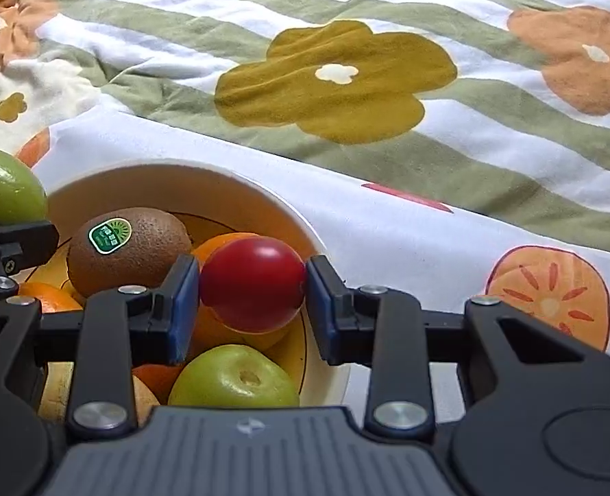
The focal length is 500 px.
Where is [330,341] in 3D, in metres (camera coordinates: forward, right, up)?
(0.110, 0.006, -0.020)

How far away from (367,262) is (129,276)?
12.6 centimetres

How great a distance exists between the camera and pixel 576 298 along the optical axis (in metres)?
0.27

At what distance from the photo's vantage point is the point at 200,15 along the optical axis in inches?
27.63

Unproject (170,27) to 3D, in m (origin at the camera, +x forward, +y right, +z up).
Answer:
(0.690, -0.199, 0.326)

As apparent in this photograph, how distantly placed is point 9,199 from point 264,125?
42.1 centimetres

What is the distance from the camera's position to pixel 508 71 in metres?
0.62

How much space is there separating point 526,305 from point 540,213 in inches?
11.66

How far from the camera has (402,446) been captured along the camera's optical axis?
0.189 feet

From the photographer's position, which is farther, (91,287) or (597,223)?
(597,223)

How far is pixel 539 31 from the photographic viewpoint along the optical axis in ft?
2.18

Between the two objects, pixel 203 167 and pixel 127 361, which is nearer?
pixel 127 361

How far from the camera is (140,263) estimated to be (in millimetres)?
234

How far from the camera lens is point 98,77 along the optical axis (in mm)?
645

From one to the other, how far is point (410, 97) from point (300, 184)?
0.33 metres

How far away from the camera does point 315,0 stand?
0.73 metres

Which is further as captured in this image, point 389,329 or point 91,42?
point 91,42

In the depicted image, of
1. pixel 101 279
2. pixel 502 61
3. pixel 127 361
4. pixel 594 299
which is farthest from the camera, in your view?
pixel 502 61

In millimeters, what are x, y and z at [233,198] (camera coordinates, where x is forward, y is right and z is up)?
(267, -38, 26)

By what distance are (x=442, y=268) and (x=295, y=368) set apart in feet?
0.33

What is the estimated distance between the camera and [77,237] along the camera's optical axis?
0.781ft

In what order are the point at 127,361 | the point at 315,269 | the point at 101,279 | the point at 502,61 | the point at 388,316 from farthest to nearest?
1. the point at 502,61
2. the point at 101,279
3. the point at 315,269
4. the point at 388,316
5. the point at 127,361

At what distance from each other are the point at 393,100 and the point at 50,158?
402mm
